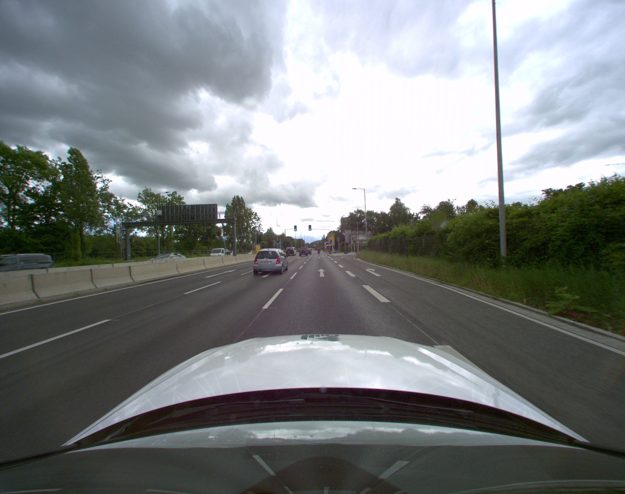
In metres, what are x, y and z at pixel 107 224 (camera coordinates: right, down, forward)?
(-36.34, -3.54, 40.52)

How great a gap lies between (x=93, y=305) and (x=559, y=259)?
14020 millimetres

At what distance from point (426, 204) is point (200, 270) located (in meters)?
76.1

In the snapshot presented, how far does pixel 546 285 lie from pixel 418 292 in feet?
10.7

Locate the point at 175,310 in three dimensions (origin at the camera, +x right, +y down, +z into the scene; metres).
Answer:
(-3.66, 1.64, 6.04)

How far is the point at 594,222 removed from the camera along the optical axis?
6.43m

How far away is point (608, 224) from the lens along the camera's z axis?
6.30 m

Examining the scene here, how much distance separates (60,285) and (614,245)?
1620 cm

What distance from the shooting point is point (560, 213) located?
25.0 feet

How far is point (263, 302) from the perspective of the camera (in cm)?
676

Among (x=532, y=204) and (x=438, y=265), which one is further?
(x=438, y=265)

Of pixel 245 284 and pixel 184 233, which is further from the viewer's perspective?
pixel 184 233

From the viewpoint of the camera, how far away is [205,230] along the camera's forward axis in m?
68.1

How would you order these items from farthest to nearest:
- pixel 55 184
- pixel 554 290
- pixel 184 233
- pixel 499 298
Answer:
pixel 184 233 → pixel 55 184 → pixel 499 298 → pixel 554 290

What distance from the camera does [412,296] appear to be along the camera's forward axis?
23.9 feet

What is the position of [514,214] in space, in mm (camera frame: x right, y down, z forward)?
(8414, -1291, 9946)

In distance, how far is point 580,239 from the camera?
6.99 metres

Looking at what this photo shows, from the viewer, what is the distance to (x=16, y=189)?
25.3m

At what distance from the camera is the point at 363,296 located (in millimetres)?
7413

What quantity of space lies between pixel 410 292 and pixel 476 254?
170 inches

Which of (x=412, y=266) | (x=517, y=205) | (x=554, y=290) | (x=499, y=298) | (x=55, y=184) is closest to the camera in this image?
(x=554, y=290)

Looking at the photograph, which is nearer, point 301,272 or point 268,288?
point 268,288

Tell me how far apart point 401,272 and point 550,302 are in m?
8.70
